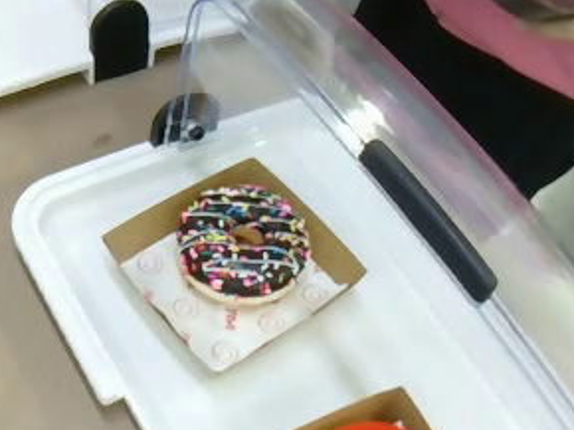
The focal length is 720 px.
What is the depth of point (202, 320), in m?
0.484
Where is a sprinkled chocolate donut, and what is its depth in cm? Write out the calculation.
Location: (240, 234)
Edge pixels: (181, 253), (307, 237)
Size in the image = sqrt((307 - 181)^2 + (253 - 237)^2) = 127 px
Actual size: about 8.9 cm
Distance = focal length * actual size / size in the image = 720 * 8.9 / 127 = 50.5 cm
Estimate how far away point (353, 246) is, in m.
0.545
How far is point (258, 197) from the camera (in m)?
0.511
